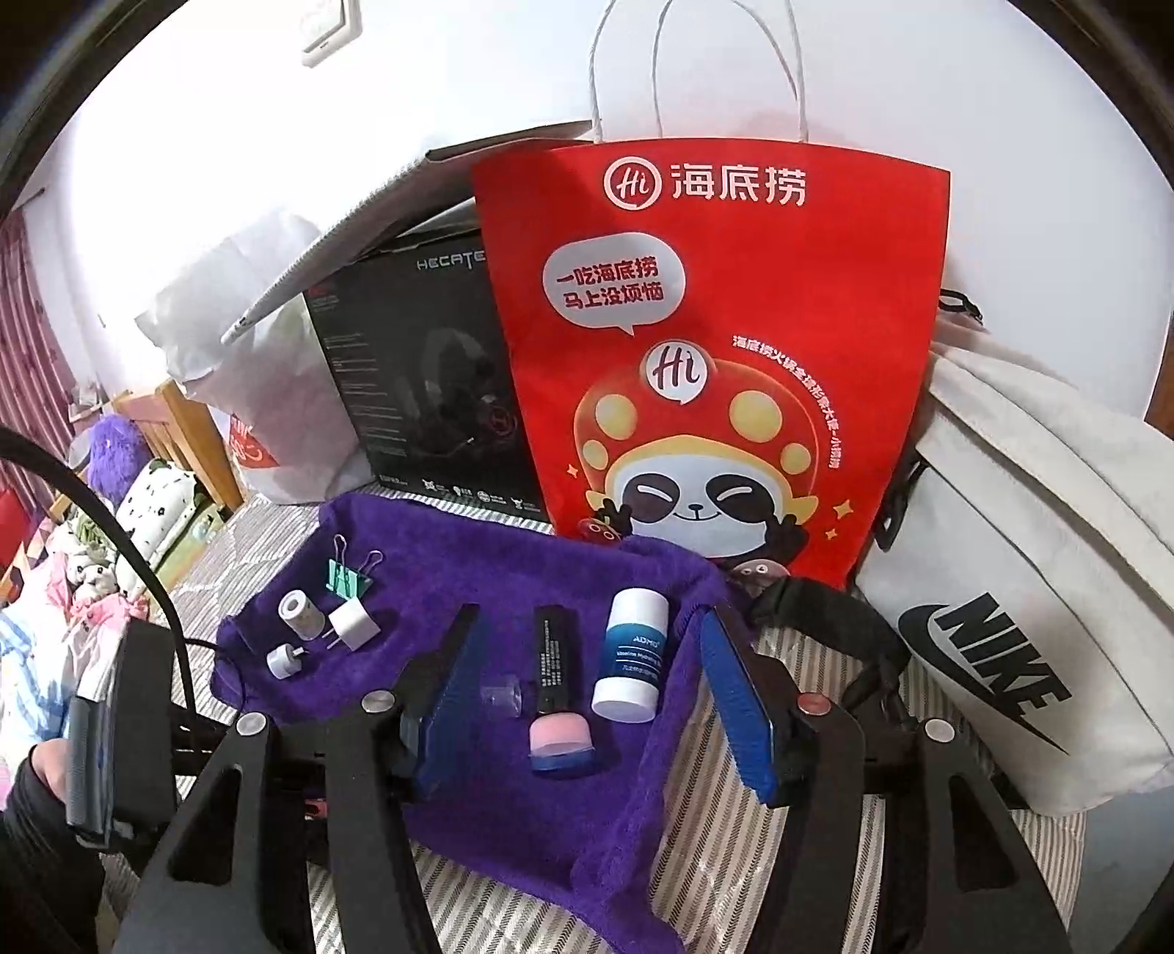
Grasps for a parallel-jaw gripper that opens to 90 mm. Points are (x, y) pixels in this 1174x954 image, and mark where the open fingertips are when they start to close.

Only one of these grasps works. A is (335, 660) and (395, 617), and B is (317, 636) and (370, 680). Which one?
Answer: A

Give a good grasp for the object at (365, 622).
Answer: [[335, 658], [391, 611]]

